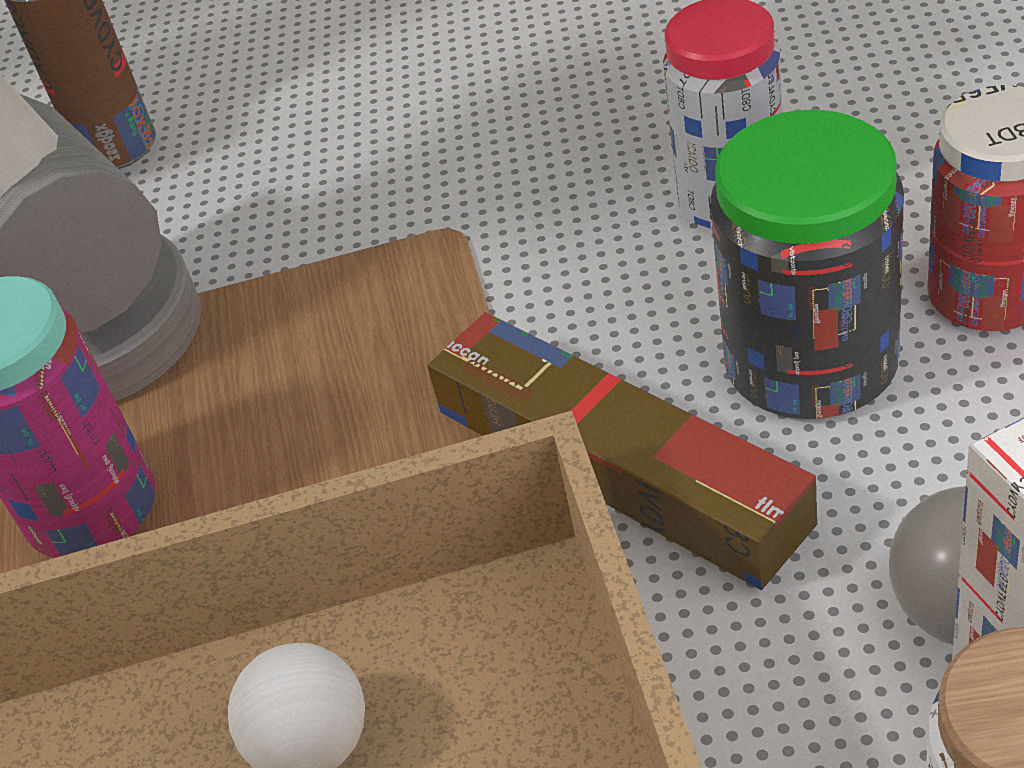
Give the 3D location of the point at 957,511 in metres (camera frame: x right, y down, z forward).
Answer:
(0.179, 0.051, 0.622)

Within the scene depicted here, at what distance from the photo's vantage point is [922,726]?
633 millimetres

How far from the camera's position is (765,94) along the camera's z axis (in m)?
0.792

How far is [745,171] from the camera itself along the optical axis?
2.260 ft

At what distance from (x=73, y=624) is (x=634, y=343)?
1.030ft

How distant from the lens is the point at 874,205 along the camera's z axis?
26.22 inches

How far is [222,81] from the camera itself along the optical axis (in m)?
1.040

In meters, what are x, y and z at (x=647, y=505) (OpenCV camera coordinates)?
(0.062, 0.055, 0.707)

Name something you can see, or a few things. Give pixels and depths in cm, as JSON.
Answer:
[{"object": "ball", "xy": [296, 708], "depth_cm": 61.8}]

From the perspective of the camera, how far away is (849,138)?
69.3 centimetres

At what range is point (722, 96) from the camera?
2.571ft

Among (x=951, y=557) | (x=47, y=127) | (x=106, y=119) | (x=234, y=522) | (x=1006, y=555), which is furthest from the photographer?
(x=106, y=119)

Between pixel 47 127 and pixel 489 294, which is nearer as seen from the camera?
pixel 47 127

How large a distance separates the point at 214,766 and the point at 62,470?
6.12 inches

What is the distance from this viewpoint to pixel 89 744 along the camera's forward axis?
685 mm

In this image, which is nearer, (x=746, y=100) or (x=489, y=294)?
(x=746, y=100)

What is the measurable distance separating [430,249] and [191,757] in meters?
0.332

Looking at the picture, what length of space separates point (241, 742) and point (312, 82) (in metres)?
0.524
